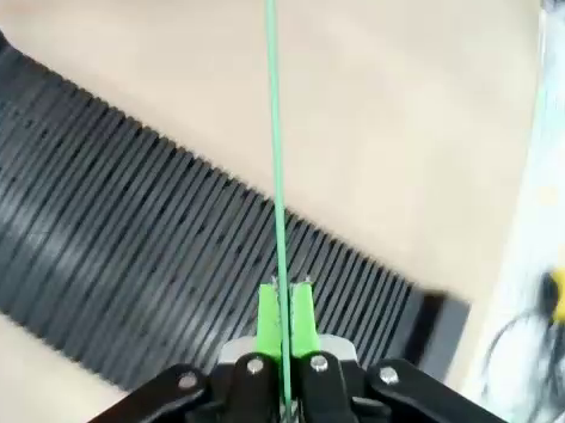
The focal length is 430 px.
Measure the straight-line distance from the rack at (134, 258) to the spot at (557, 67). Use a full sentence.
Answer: The distance from the rack at (134, 258) to the spot at (557, 67) is 33.9 in.
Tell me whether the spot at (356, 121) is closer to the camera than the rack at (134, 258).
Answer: nope
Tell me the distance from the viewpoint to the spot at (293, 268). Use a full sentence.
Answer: The estimated depth of the spot at (293, 268) from the camera is 12.8 in.
